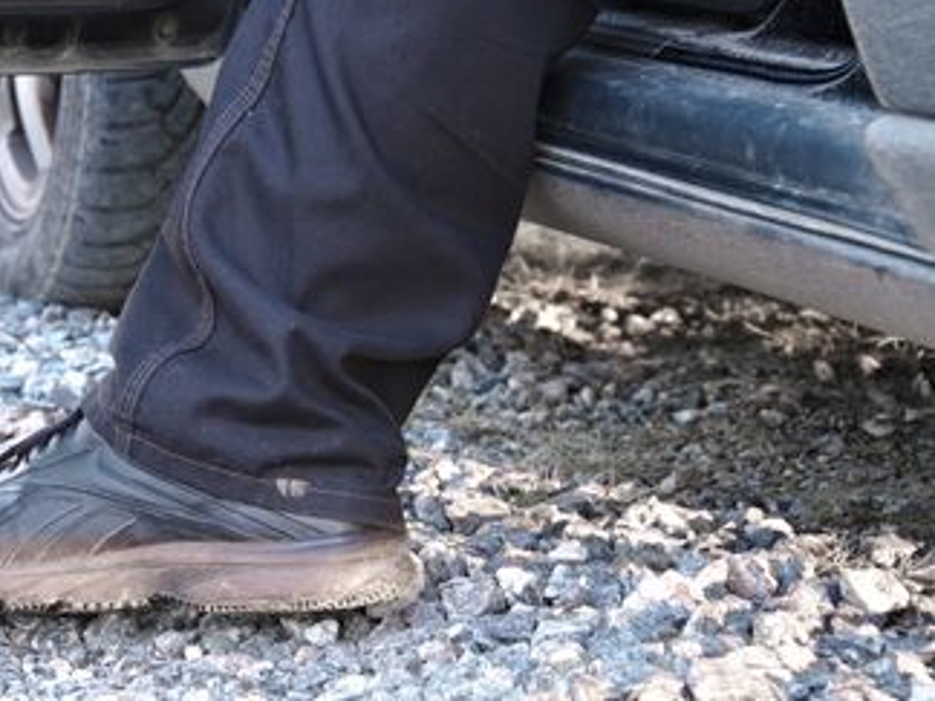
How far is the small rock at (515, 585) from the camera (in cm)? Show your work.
Edge pixels: (497, 584), (539, 584)
True size ≈ 2.1 cm
Apparent size = 539 − 497 = 42 px
Focal length ≈ 4910 px
Distance from the camera = focal length × true size ÷ apparent size = 4910 × 2.1 ÷ 42 = 245.5 cm
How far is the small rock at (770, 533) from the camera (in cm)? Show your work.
Edge pixels: (742, 532), (794, 533)
True size ≈ 2.7 cm
Apparent size = √((794 − 742)² + (533 − 532)²) = 52 px
Distance from the camera = focal length × true size ÷ apparent size = 4910 × 2.7 ÷ 52 = 254.9 cm
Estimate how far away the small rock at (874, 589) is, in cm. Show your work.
Edge pixels: (840, 592), (910, 592)
True size ≈ 3.5 cm
Apparent size = 910 − 840 = 70 px
Distance from the camera = focal length × true size ÷ apparent size = 4910 × 3.5 ÷ 70 = 245.5 cm
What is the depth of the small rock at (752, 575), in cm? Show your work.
Edge pixels: (725, 583), (778, 583)
True size ≈ 2.7 cm
Apparent size = 778 − 725 = 53 px
Distance from the camera = focal length × true size ÷ apparent size = 4910 × 2.7 ÷ 53 = 250.1 cm
